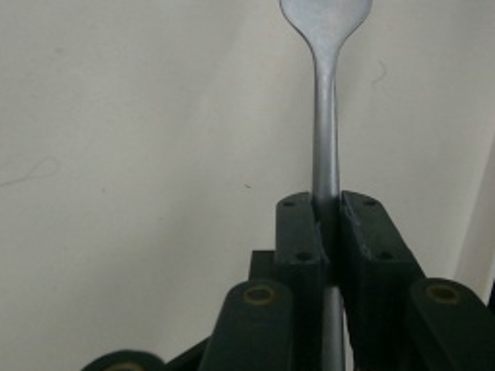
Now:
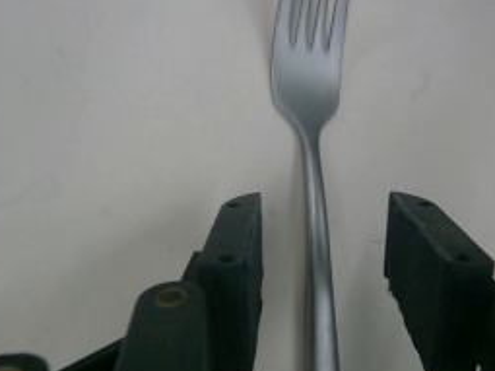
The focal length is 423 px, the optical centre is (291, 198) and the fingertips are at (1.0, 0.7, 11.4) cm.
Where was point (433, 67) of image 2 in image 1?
[392, 58]
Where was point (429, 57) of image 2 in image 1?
[389, 49]
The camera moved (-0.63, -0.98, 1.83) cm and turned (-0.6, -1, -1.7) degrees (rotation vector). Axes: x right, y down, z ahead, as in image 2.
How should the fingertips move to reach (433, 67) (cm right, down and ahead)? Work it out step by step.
Same point in image 1: (392, 58)
Lens distortion: small
Corrected for the turn = (392, 58) rotated by (0.6, 1, 1.7) degrees = (404, 56)
Parallax in x = 404 - 433 = -29 px
Pixels from centre = 404 - 291 = 113 px
Depth = (focal length × move right - pixels from centre × move ahead) / parallax = (423 × (-0.63) - 113 × 1.83) / (-29) = (-266.49 - 206.79) / (-29) = -473.28 / (-29) = 16.3 cm
Right of the camera = (x - centre x) × depth / focal length = (433 - 291) × 16.3 / 423 = 5.5 cm
Down from the camera = (y - centre y) × depth / focal length = (67 - 198) × 16.3 / 423 = -5.0 cm
From the fingertips = (right, down, depth) - fingertips = (5.5, -5.0, 16.3) - (1.0, 0.7, 11.4) = (4.5, -5.7, 4.9) cm
Between the fingers? no
